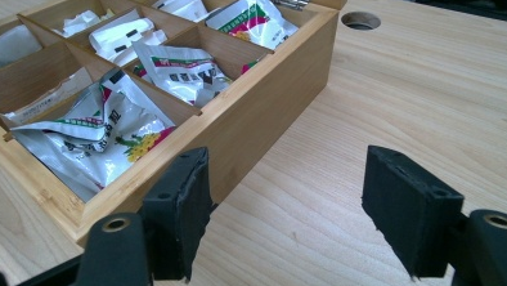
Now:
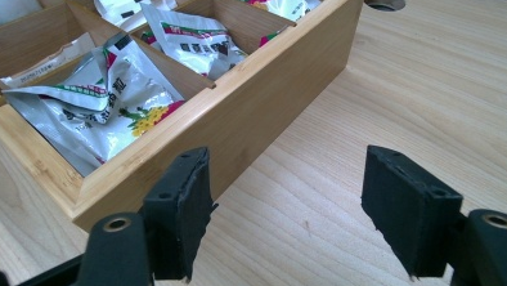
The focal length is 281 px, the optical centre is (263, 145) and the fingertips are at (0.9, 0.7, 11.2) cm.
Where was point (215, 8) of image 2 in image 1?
[201, 39]
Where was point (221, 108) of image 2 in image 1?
[210, 131]
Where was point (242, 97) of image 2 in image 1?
[227, 121]
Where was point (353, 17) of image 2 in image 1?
[328, 41]
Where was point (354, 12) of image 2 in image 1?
[329, 36]
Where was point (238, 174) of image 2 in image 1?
[228, 192]
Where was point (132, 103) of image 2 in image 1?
[127, 131]
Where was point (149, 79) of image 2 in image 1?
[142, 109]
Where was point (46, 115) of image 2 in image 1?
[50, 147]
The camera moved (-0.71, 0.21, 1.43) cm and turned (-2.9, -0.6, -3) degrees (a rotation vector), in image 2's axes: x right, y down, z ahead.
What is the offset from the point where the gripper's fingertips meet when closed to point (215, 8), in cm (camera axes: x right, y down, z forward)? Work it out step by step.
Same point in image 1: (201, 39)
Lens distortion: small
With the camera's turn undone = (201, 39) rotated by (2.9, 0.6, 3) degrees = (209, 20)
Disparity in y = 20 - 8 = 12 px
Pixels from centre = 20 - 145 = -125 px
Depth = (focal length * move down - pixels from centre * move ahead) / disparity = (281 * 0.21 - (-125) * 1.43) / 12 = (59.01 - (-178.75)) / 12 = 237.76 / 12 = 19.8 cm
Right of the camera = (x - centre x) * depth / focal length = (215 - 263) * 19.8 / 281 = -3.4 cm
Down from the camera = (y - centre y) * depth / focal length = (8 - 145) * 19.8 / 281 = -9.7 cm
From the fingertips = (right, down, depth) - fingertips = (-3.4, -9.7, 19.8) - (0.9, 0.7, 11.2) = (-4.3, -10.4, 8.6) cm
Between the fingers? no
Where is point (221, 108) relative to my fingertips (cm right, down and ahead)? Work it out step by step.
Same point in image 1: (210, 131)
Lens distortion: small
With the camera's turn undone = (210, 131) rotated by (2.9, 0.6, 3) degrees = (214, 114)
Disparity in x = 214 - 221 = -7 px, too small to triangulate
Estimated depth: about 13.5 cm
Right of the camera = (x - centre x) * depth / focal length = (221 - 263) * 13.5 / 281 = -2.0 cm
Down from the camera = (y - centre y) * depth / focal length = (108 - 145) * 13.5 / 281 = -1.8 cm
From the fingertips = (right, down, depth) - fingertips = (-2.0, -1.8, 13.5) - (0.9, 0.7, 11.2) = (-2.9, -2.5, 2.3) cm
Between the fingers? no
